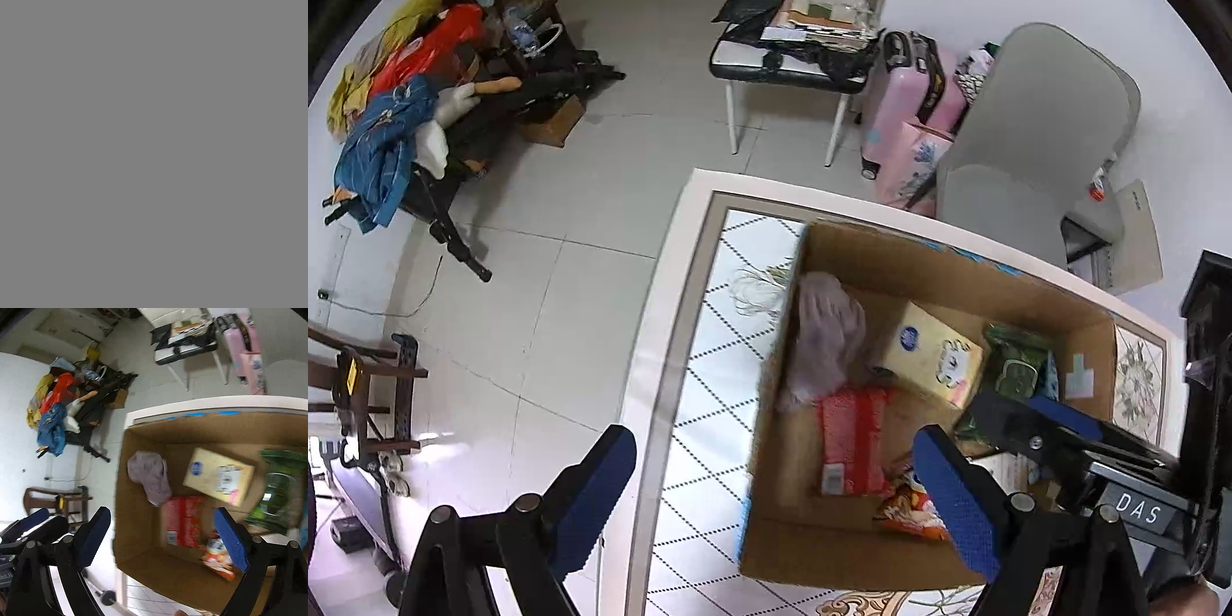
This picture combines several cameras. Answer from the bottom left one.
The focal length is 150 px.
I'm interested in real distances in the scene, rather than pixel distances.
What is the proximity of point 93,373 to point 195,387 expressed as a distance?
4.425 feet

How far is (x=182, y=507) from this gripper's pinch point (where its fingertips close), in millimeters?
128

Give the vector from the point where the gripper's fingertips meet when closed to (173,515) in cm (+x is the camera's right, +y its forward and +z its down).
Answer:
(2.7, 12.5, 5.6)

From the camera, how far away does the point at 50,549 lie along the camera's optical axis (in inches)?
2.41

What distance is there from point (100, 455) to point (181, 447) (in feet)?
4.945

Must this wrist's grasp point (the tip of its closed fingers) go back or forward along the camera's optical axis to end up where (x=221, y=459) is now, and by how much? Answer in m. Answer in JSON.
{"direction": "forward", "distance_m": 0.075}

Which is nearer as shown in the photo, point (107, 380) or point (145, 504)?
point (145, 504)

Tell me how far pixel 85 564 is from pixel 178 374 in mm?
1523

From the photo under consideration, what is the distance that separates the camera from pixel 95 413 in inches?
69.77

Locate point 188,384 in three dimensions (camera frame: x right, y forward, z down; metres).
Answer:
(0.299, 1.163, -0.700)

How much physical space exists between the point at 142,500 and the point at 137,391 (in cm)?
155.8

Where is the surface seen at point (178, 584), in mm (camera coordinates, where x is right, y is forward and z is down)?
(37, 171, 197)

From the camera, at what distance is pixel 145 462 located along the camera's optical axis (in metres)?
0.232

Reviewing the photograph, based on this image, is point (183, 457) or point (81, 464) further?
point (81, 464)

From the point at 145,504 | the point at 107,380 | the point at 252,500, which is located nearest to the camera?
the point at 252,500

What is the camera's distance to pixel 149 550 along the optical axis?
0.954ft

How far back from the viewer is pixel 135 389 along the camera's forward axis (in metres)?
1.571

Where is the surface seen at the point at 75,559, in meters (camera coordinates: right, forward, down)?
(-0.045, 0.059, 0.053)

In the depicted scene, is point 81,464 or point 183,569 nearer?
point 183,569

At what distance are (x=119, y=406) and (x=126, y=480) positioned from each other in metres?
1.586

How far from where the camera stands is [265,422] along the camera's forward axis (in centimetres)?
13.4

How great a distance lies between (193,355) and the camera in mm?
716

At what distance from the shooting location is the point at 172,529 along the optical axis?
9.78 inches

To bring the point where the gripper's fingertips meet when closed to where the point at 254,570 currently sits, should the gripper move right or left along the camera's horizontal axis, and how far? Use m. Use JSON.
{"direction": "right", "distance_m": 0.042}

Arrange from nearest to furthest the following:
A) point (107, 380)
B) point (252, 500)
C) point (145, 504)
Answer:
point (252, 500) → point (145, 504) → point (107, 380)

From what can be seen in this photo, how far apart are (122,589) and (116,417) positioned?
1705 mm

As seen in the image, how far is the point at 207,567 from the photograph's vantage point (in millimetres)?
214
